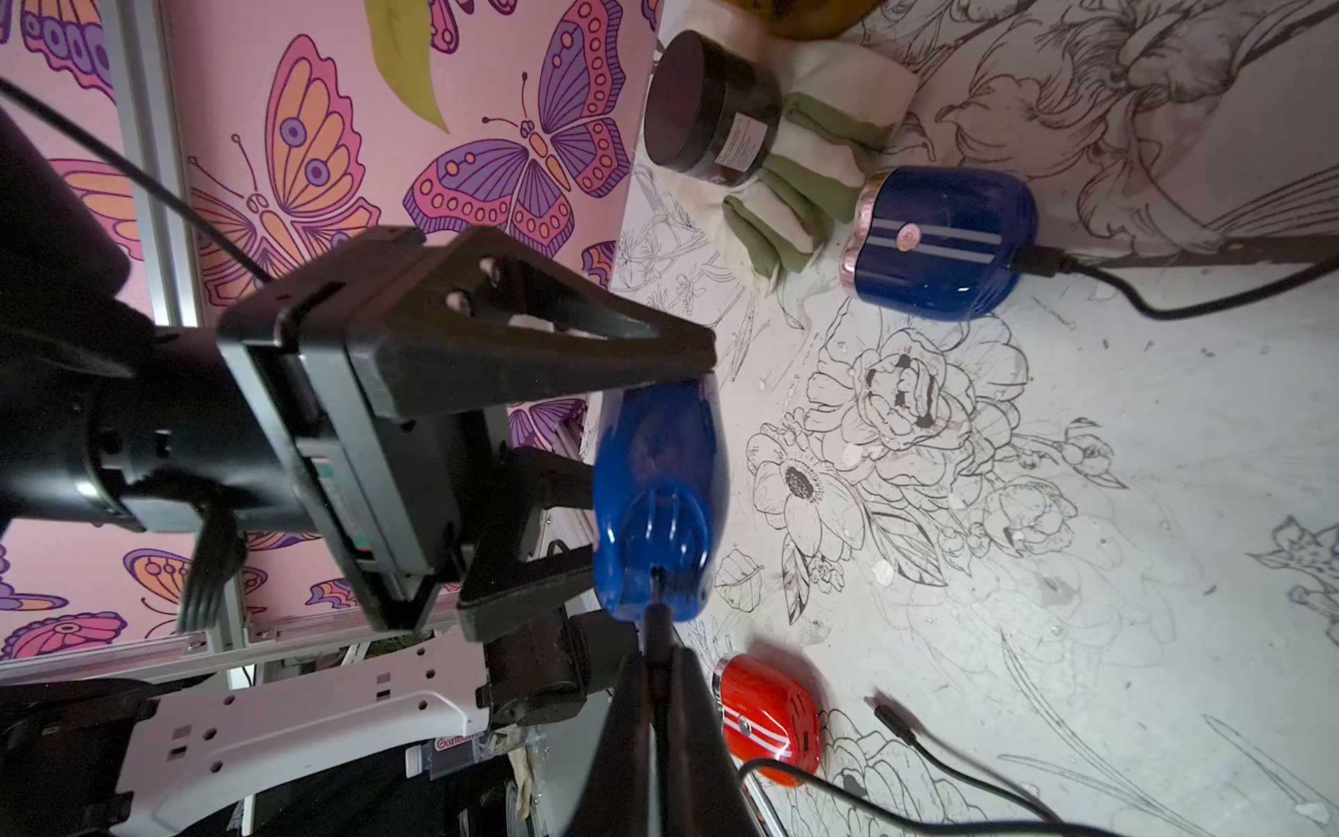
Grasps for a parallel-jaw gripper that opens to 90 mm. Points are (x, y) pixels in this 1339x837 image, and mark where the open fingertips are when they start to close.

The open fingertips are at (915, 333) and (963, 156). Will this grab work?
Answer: Yes

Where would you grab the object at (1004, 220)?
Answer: [[948, 353], [1036, 146]]

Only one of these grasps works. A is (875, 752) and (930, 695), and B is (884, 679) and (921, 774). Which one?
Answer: A

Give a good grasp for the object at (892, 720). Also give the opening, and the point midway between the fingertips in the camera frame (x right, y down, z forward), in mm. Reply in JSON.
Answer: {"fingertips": [[885, 759], [935, 707]], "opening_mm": 45, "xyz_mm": [121, 145, 225]}

